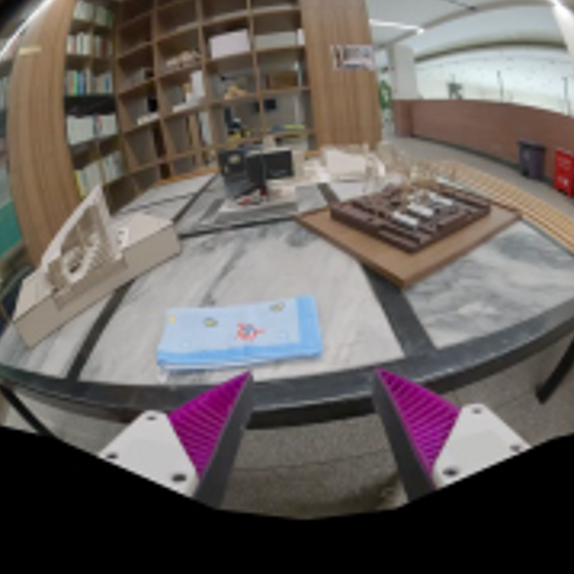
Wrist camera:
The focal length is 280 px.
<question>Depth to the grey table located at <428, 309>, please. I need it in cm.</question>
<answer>around 41.1 centimeters</answer>
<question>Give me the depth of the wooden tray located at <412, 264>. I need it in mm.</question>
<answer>around 513 millimeters</answer>
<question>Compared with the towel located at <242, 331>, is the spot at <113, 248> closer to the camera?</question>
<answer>no</answer>
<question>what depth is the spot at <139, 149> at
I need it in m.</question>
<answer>around 2.826 meters</answer>
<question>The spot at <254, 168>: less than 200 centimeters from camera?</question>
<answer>yes</answer>
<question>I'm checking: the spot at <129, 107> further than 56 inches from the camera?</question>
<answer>yes</answer>
